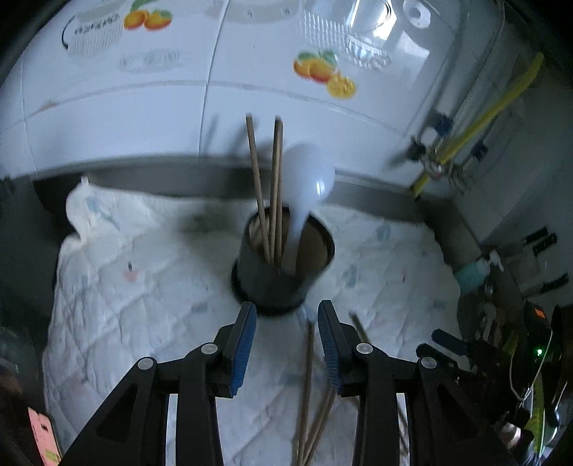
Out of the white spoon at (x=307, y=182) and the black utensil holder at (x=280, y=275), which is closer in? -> black utensil holder
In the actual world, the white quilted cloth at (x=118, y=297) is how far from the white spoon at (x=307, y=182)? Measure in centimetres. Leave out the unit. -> 29.4
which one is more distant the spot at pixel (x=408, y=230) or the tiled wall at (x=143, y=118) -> spot at pixel (x=408, y=230)
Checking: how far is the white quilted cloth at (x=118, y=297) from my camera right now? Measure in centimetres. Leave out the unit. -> 23.2
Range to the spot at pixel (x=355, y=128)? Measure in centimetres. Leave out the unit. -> 30.3
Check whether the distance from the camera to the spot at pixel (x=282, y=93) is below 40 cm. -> Yes
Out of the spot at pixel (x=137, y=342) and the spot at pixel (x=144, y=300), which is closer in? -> spot at pixel (x=137, y=342)
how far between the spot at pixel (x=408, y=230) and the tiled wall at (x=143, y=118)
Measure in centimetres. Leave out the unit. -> 56.8
